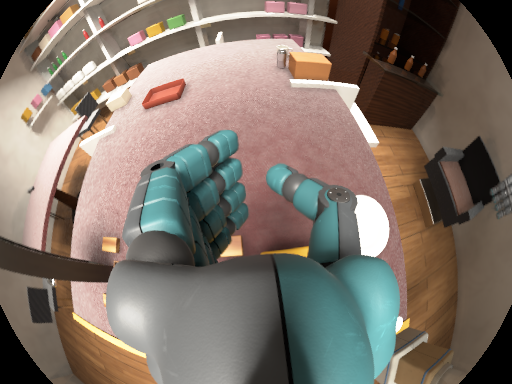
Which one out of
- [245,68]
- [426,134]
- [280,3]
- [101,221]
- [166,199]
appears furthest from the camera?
[426,134]

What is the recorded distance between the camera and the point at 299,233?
490 mm

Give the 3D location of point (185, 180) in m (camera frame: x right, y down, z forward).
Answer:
(-0.045, -0.007, 0.101)

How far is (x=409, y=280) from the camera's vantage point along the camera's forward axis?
94.3 centimetres

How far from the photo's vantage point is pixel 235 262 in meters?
0.039

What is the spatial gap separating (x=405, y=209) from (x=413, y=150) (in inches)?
38.29

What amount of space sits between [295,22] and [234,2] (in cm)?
91.3

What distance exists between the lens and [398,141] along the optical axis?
5.056ft

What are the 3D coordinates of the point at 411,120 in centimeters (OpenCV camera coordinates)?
(214.4, -98.6, 146.1)

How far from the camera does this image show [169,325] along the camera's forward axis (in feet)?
0.076

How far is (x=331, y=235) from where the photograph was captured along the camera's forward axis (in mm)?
88

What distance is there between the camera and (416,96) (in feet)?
3.569

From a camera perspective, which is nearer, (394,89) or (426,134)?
(394,89)

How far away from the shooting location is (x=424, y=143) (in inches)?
57.42

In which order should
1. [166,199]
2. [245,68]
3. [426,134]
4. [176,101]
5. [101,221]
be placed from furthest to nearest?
[426,134], [245,68], [176,101], [101,221], [166,199]

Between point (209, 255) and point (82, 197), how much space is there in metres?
1.061

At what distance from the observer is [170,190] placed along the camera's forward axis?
6.9cm

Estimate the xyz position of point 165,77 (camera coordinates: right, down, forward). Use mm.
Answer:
(-699, -885, 958)

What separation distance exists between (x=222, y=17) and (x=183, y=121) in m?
1.728

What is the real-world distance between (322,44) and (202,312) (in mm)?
3170

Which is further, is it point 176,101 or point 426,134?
point 426,134

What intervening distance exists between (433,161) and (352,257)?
1.868m

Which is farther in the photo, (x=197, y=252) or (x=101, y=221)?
(x=101, y=221)
